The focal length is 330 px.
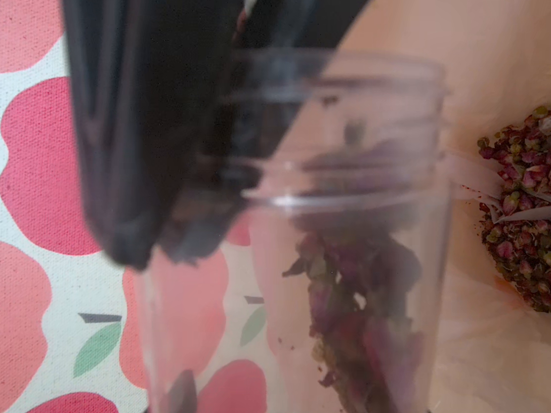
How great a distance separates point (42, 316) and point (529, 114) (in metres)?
0.521

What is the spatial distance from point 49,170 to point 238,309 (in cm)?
39.2

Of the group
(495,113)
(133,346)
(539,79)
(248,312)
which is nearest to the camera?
(248,312)

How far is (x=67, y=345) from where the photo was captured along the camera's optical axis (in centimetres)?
39.3

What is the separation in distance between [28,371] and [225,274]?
43.4 centimetres

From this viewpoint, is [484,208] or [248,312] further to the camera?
[484,208]

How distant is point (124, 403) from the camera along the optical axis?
42.9cm

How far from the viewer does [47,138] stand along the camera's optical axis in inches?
14.51

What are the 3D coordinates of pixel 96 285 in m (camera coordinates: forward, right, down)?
(0.403, -0.211, 0.087)

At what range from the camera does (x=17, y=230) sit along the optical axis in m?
0.364

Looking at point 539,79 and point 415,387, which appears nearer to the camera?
point 415,387

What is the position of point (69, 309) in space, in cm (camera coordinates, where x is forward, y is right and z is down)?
(39.2, -23.5, 11.0)

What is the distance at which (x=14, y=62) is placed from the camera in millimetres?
350

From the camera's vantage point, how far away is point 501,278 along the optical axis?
32.1 centimetres

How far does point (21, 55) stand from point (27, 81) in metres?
0.024

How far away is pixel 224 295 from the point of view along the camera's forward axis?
67mm

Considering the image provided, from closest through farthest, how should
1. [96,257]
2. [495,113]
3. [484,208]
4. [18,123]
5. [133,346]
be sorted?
[495,113]
[484,208]
[18,123]
[96,257]
[133,346]

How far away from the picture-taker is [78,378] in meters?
0.401

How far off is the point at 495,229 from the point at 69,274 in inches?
17.94

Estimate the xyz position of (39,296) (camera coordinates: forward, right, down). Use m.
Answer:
(0.377, -0.259, 0.092)

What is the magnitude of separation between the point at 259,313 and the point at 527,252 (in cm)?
32.9

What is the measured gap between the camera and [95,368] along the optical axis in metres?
0.409

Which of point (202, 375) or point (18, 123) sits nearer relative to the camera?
point (202, 375)
